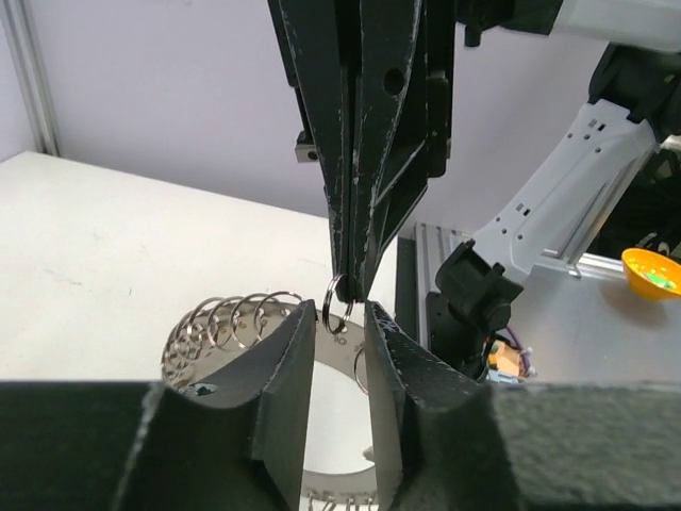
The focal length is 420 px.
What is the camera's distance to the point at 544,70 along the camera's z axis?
2.066 ft

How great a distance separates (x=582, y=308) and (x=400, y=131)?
2.083 ft

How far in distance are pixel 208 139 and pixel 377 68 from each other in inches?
26.69

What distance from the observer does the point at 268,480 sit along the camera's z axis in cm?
6.8

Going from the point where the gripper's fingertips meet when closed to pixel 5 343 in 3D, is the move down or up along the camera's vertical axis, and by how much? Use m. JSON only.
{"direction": "down", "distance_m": 0.069}

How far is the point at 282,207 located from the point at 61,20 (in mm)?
466

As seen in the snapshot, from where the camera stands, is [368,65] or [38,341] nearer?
[368,65]

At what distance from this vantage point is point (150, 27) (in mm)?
662

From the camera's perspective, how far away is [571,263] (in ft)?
2.572

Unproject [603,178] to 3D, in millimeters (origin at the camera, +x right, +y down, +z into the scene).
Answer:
(259, -83, 410)

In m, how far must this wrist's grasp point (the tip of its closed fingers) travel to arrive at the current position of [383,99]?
0.078

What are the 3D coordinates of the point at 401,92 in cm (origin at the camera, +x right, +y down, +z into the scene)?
(2.1, -6.2, 15.2)

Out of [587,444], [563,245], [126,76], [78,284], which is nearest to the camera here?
[587,444]

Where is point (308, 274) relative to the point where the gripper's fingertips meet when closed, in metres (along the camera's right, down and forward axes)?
(-0.051, 0.001, 0.478)

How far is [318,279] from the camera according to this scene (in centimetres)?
62.3

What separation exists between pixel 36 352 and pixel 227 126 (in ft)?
1.538

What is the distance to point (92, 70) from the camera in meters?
0.711

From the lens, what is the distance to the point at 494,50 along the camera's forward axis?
0.621 meters

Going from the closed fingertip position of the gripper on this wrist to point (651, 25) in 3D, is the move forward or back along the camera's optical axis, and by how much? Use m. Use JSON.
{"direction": "forward", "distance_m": 0.164}

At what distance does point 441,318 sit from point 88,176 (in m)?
0.645

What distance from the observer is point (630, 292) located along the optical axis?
74.5cm

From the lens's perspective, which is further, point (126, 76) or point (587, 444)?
point (126, 76)

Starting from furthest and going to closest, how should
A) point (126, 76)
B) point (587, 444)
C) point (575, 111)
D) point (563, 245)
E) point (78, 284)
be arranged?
point (563, 245) > point (126, 76) > point (575, 111) > point (78, 284) > point (587, 444)

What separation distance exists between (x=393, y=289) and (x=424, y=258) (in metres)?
0.112

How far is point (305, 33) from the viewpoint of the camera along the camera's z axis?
153mm

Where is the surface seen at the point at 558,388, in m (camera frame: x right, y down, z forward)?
(0.018, 0.010, 0.034)

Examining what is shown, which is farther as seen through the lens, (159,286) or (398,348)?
(159,286)
